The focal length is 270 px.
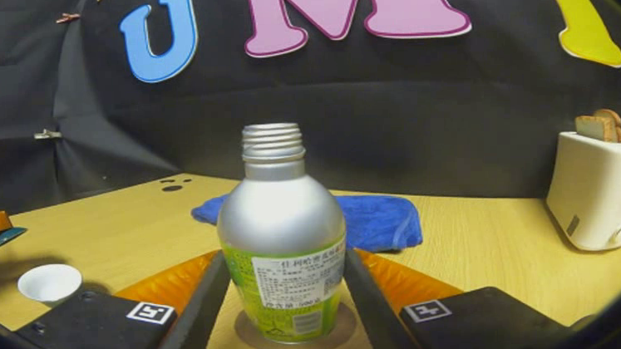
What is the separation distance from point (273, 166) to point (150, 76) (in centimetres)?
57.1

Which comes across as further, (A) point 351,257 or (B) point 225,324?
(B) point 225,324

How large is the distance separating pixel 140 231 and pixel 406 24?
0.535 m

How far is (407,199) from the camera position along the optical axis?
16.95 inches

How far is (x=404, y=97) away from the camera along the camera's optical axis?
1.138ft

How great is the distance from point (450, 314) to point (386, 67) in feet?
1.143

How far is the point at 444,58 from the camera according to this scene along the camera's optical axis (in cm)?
29.2

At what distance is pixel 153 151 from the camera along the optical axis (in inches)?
24.79

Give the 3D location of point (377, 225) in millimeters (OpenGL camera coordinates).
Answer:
(84, -73, -320)

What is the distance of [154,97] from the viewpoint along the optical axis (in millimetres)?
522

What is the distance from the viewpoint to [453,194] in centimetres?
40.8

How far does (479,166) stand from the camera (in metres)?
0.356

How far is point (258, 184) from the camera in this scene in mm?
112

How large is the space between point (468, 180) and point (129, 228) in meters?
0.572

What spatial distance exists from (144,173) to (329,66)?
24.71 inches

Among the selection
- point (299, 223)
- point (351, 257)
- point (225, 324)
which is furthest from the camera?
point (225, 324)

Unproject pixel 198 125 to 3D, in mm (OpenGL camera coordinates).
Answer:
(-244, 119, -528)

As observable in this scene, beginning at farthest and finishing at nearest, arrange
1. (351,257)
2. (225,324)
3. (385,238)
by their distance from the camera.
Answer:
(385,238), (225,324), (351,257)

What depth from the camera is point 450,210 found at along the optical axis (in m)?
0.366

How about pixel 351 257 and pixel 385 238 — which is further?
pixel 385 238

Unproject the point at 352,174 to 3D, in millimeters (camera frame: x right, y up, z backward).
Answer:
(75, -1, -458)

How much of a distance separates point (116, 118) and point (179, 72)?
0.984ft

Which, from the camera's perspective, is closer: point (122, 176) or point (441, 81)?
point (441, 81)
